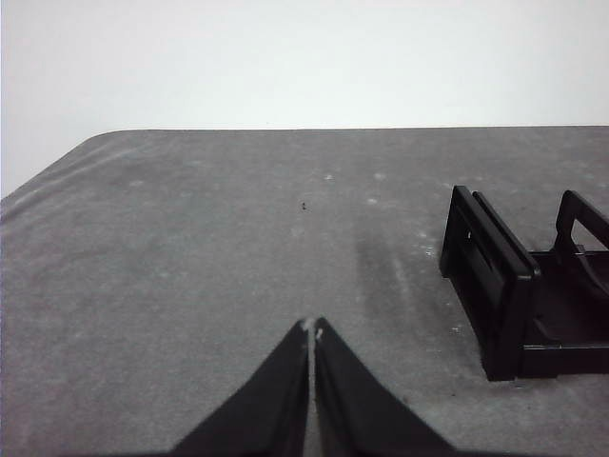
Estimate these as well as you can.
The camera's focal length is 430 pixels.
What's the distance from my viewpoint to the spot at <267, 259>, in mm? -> I'd estimate 387 mm.
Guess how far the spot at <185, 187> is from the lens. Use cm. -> It's about 52.5 cm away.
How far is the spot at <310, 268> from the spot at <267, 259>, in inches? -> Roughly 1.6 in.
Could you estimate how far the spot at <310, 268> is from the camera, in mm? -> Around 373 mm.
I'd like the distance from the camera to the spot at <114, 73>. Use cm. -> The spot at <114, 73> sits about 66.7 cm away.
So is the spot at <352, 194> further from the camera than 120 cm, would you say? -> No.
